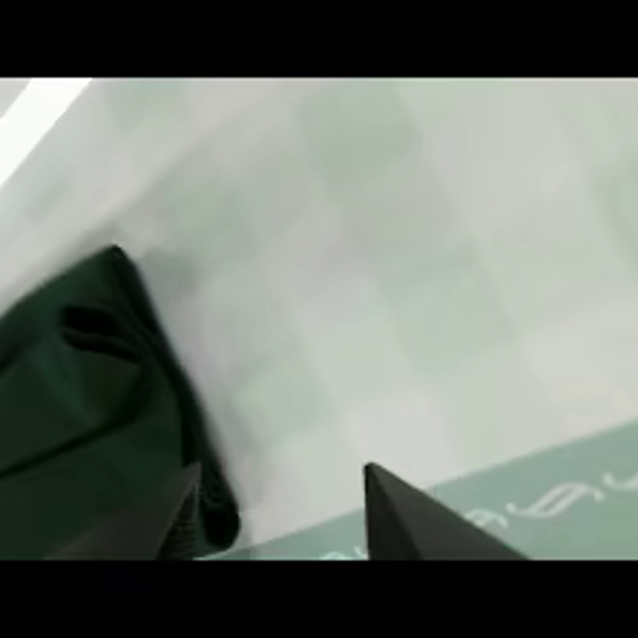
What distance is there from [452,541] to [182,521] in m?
0.068

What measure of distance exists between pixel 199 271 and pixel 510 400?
146mm

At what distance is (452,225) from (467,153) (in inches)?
0.98

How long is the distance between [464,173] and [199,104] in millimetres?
118

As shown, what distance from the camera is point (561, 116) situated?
221 millimetres

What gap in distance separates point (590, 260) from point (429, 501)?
0.107 m

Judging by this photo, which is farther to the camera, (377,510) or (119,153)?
(119,153)

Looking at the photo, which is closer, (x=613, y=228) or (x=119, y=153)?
(x=613, y=228)

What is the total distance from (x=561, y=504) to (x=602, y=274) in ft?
0.277

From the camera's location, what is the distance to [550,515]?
24.6 centimetres

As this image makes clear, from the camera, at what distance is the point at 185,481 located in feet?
0.570

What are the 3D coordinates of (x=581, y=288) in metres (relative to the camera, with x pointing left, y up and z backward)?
(-0.087, 0.010, -0.226)

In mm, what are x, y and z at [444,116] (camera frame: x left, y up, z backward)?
(-44, 71, -239)

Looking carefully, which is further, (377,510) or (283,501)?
(283,501)

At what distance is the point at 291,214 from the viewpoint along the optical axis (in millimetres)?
277

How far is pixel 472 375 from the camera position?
9.80 inches

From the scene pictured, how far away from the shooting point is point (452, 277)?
24.6 centimetres

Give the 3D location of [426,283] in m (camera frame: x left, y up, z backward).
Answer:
(-0.040, 0.013, -0.251)

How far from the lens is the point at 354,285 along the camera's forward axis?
0.268 m

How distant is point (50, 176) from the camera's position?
0.334m

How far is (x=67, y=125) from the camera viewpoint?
1.048ft
